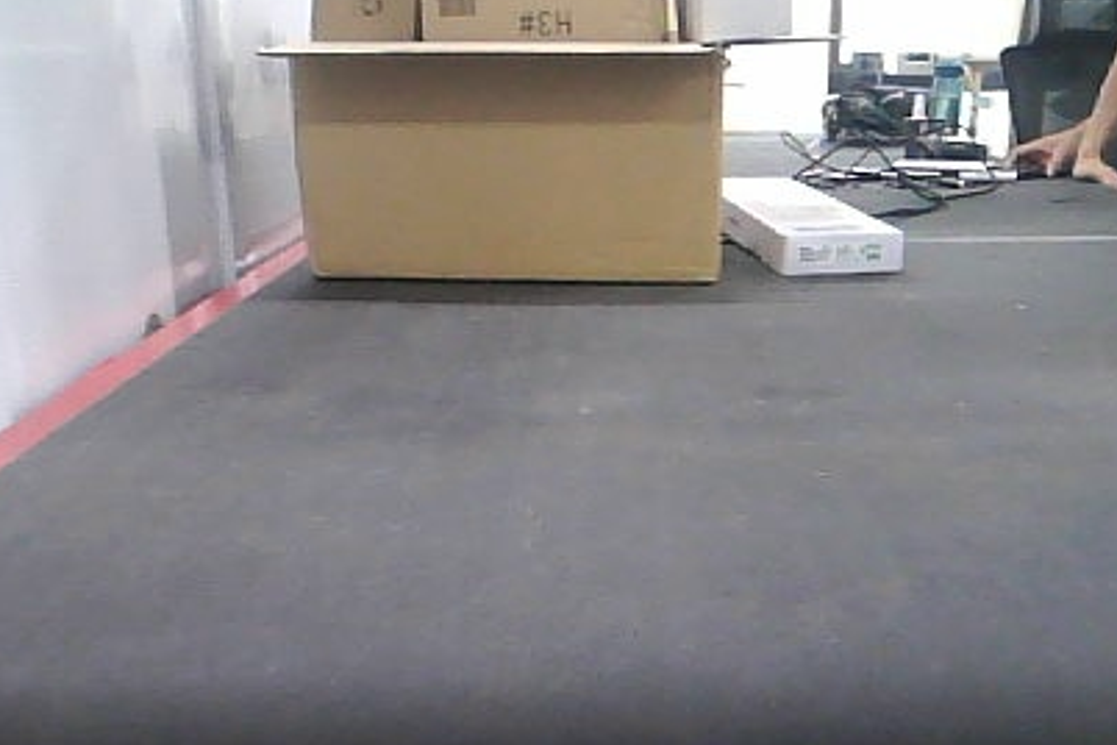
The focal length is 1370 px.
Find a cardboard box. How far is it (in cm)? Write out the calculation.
Pixel: (507, 154)
Edge pixels: (295, 162), (721, 162)
Apparent span = 721 - 295 = 426 px
True span: about 35.0 cm
Distance = focal length * true span / apparent span = 1370 * 35.0 / 426 = 112.6 cm
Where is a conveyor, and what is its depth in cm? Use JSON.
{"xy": [726, 490], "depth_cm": 79.5}
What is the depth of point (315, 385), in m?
0.920
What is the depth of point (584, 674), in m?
0.598
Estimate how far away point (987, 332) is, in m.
0.996
